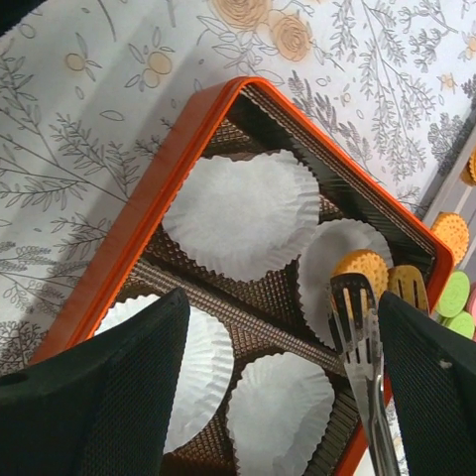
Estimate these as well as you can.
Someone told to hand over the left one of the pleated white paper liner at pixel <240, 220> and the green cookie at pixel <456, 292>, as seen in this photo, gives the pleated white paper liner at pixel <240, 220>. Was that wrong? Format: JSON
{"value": "no"}

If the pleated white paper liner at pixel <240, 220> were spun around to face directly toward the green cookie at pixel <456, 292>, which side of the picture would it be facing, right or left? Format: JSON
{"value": "right"}

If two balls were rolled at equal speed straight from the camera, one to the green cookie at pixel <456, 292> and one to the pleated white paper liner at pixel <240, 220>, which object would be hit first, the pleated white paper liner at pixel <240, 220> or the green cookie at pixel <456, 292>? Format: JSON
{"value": "the pleated white paper liner"}

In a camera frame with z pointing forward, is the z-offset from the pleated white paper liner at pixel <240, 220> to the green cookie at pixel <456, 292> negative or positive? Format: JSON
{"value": "positive"}

